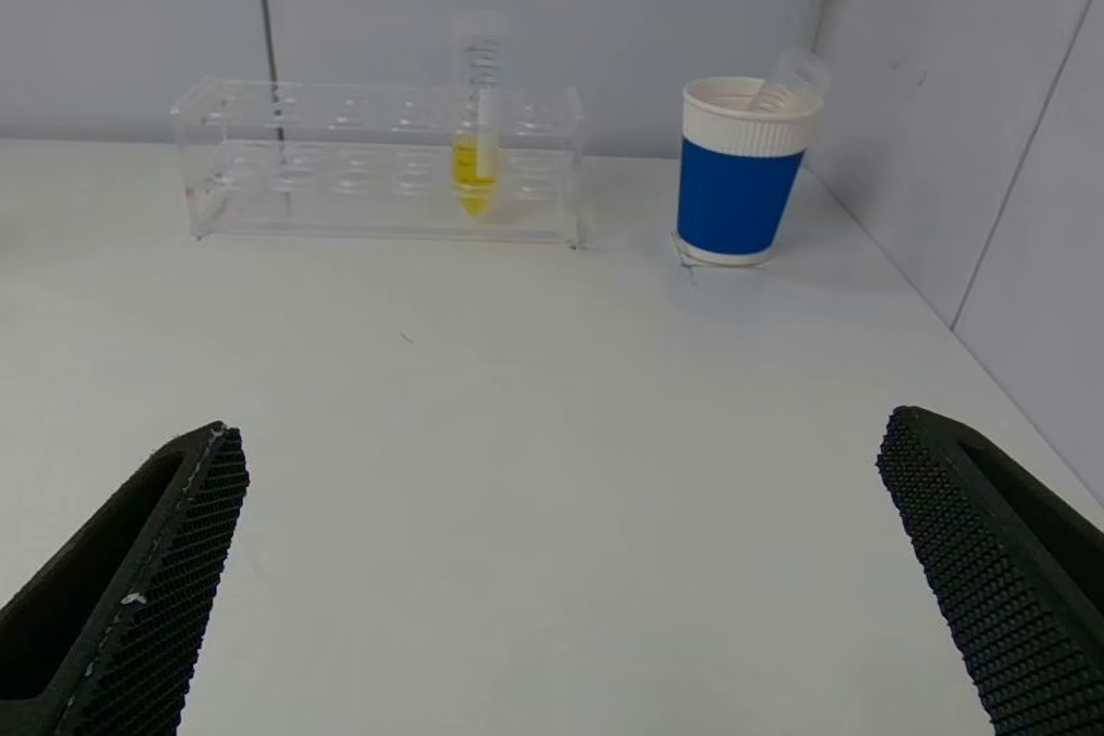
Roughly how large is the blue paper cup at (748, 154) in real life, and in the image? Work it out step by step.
True size ≈ 11.0 cm
Edge pixels: (743, 264), (753, 78)
Size in the image = √((753 − 743)² + (264 − 78)²) = 186 px
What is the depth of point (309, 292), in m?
0.462
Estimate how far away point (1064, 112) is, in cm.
36.9
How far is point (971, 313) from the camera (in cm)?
43.9
